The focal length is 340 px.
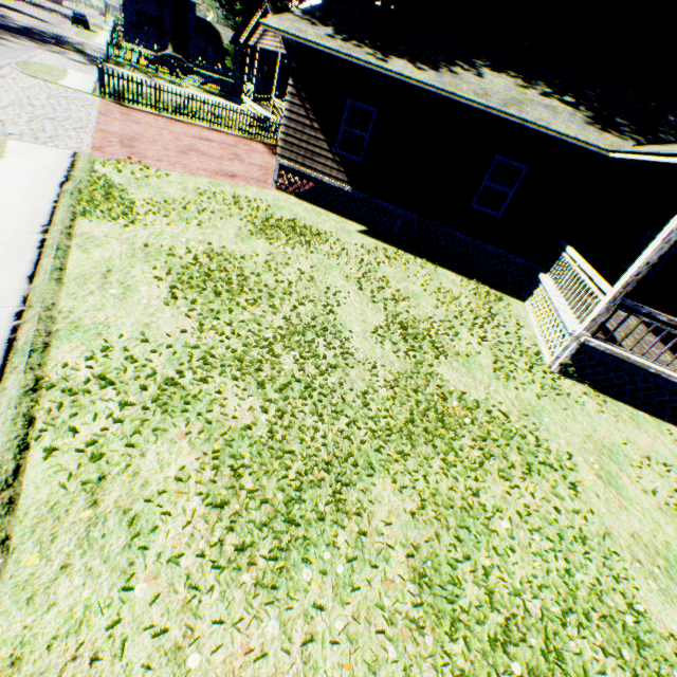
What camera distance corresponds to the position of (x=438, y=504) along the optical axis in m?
4.11

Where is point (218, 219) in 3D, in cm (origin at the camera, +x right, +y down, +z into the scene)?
(-323, -320, 909)

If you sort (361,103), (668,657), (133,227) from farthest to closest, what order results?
1. (361,103)
2. (133,227)
3. (668,657)

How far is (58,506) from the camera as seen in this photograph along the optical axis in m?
2.99

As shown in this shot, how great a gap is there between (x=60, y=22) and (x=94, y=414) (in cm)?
6866

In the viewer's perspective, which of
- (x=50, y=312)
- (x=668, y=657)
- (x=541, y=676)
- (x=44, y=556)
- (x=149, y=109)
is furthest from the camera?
(x=149, y=109)

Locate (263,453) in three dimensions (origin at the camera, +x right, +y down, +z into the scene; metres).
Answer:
(-0.88, 1.36, 4.01)

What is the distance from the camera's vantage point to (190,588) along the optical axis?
111 inches

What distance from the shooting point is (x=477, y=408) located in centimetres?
594

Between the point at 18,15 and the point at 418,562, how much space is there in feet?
196

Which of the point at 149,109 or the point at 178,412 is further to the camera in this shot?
the point at 149,109

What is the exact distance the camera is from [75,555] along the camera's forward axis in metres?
2.76

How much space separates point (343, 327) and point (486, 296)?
19.6ft

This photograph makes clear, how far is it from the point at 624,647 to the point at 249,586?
3.91 meters

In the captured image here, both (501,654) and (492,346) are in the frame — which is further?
(492,346)

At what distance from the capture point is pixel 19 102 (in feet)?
38.4

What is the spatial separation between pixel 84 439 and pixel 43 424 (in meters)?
0.44

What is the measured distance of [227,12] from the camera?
137ft

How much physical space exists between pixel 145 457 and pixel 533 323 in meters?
10.2

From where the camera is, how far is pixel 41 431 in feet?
11.3

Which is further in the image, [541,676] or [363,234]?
[363,234]

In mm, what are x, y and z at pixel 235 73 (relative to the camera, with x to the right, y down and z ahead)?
(-13359, -34321, 43844)

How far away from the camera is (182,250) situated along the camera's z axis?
23.6 ft
